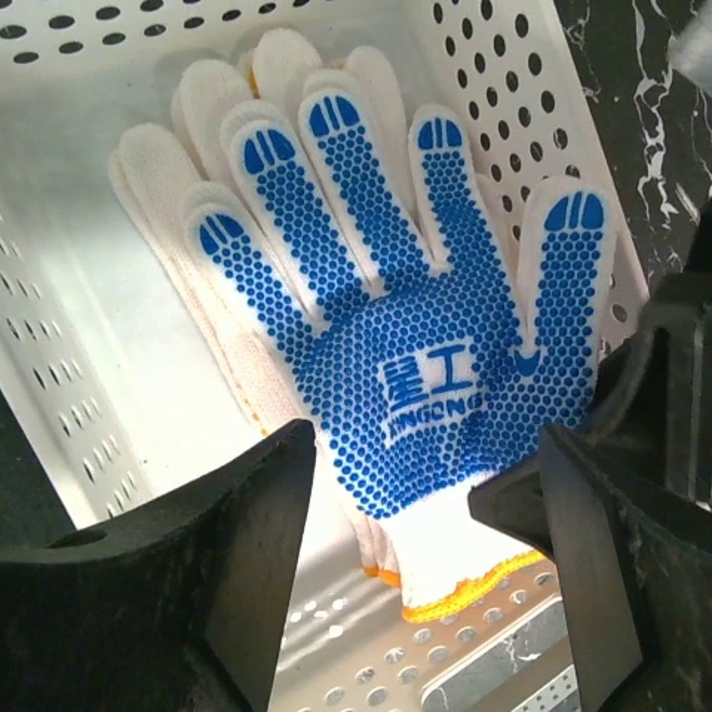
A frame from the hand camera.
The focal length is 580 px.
The separation between the fingertips and the white storage basket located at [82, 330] measures 0.155 metres.
The gap from the gripper tips to the blue-dotted glove is around 0.080 metres.
